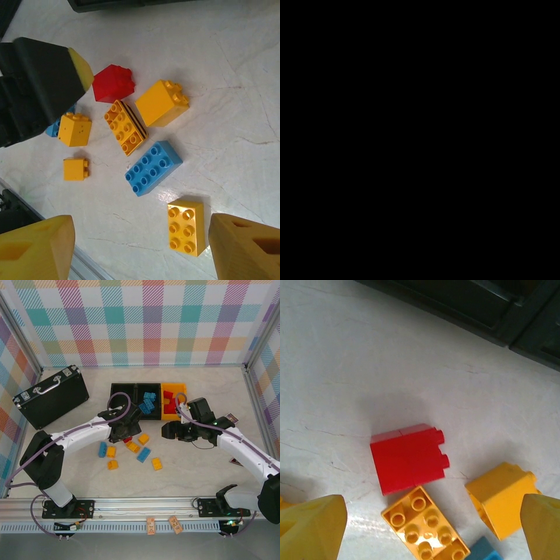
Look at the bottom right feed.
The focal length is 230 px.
[request] From the camera, how far is the red brick @ (408, 458)? Answer in inches. Leave out the unit.
[reply] 5.2
[request] From where this photo was taken, how far away is the flat yellow brick @ (424, 525)? Answer in inches. Leave out the unit.
[reply] 5.9
[request] Give me the depth of the yellow block @ (503, 499). Answer in inches. Leave out the unit.
[reply] 5.7
[request] In the actual world, the yellow block @ (503, 499) is how far from the flat yellow brick @ (424, 525)? Answer in inches. Leave out the unit.
[reply] 2.1
